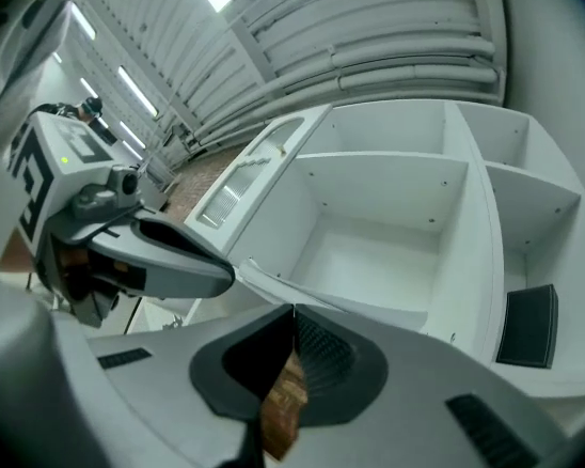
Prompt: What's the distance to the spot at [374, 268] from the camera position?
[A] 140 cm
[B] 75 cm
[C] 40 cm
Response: [C] 40 cm

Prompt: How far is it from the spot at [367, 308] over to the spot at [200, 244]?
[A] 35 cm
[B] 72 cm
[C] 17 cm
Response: [C] 17 cm

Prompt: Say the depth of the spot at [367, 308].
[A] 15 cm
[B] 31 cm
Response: [A] 15 cm

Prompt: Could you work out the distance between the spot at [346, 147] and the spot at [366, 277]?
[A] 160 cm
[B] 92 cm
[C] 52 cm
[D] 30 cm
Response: [C] 52 cm

